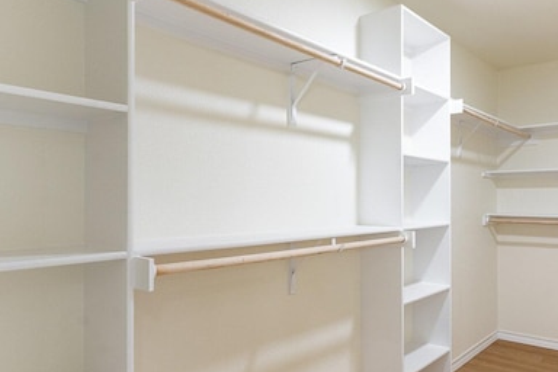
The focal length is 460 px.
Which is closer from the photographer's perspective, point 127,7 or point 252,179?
point 127,7

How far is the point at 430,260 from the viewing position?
278 centimetres

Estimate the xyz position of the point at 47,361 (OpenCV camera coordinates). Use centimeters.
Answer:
(-62, 48, 133)

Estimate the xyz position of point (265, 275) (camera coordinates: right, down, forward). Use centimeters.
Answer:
(-5, 38, 195)

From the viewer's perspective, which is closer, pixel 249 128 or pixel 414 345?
pixel 249 128

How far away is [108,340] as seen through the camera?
4.23ft

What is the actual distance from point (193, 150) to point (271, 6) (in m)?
0.76

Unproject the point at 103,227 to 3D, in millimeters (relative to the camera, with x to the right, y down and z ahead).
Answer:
(-469, 115, 1314)

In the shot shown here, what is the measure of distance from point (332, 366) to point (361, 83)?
141 centimetres

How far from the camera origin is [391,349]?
7.48ft

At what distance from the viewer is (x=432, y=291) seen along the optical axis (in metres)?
2.54

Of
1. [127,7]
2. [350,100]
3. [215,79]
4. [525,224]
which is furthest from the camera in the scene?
[525,224]

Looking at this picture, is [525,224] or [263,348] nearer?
[263,348]

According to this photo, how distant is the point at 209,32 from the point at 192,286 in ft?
3.03

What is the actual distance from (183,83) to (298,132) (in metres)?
0.60

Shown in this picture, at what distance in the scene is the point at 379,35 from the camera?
2381 mm

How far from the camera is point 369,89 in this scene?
2.30m

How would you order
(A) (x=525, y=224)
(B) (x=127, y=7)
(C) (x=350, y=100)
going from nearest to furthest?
(B) (x=127, y=7)
(C) (x=350, y=100)
(A) (x=525, y=224)

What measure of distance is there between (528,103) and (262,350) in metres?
3.35

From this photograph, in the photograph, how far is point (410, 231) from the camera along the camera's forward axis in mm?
2271

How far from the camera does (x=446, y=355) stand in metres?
2.63

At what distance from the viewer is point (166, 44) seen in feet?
5.41

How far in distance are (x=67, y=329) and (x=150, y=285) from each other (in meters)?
0.36
